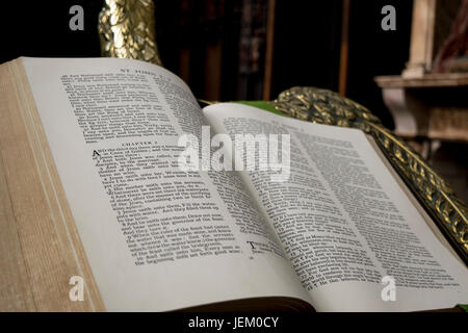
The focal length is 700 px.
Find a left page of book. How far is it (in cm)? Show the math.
Pixel: (151, 191)
Endpoints: (36, 58), (232, 298)
Size in pixels = sqrt((232 - 36)^2 + (298 - 58)^2) = 310 px
Actual size ≈ 36.0 cm
Depth = focal length * actual size / size in pixels = 700 * 36.0 / 310 = 81.3 cm
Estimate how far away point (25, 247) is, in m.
0.752
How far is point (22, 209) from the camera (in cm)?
78.2
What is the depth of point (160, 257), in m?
0.751
